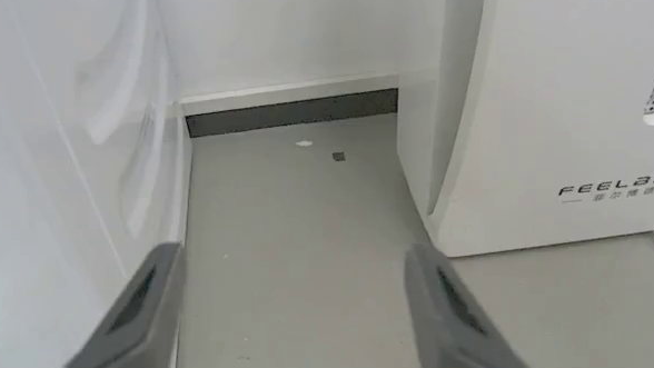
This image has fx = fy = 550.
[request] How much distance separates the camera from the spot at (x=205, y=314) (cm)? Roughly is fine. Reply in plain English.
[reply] In camera coordinates, the spot at (x=205, y=314) has a depth of 61 cm.
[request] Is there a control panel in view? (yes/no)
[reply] No
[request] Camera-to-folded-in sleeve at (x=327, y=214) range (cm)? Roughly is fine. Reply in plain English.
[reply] I don't see any folded-in sleeve in this image.
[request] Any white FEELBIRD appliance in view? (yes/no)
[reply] Yes
